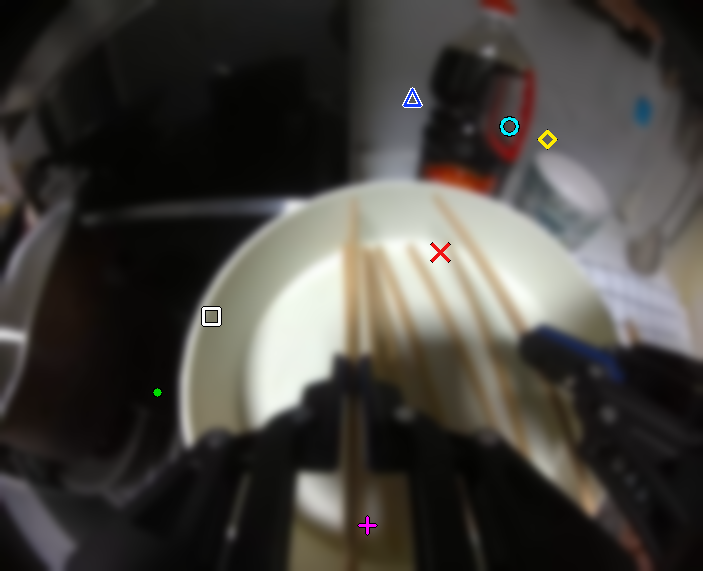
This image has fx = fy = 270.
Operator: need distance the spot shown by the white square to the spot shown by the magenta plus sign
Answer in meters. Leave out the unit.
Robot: 0.158
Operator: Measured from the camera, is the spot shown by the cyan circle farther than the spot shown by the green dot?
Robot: Yes
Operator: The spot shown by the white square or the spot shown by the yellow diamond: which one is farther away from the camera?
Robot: spot shown by the yellow diamond
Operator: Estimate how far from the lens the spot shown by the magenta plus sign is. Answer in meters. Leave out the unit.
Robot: 0.119
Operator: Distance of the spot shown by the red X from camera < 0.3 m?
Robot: Yes
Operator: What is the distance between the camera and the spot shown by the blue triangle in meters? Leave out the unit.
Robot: 0.248
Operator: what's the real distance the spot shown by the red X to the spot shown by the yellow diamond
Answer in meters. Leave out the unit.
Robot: 0.246
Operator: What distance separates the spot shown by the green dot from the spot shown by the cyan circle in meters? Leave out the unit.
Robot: 0.450
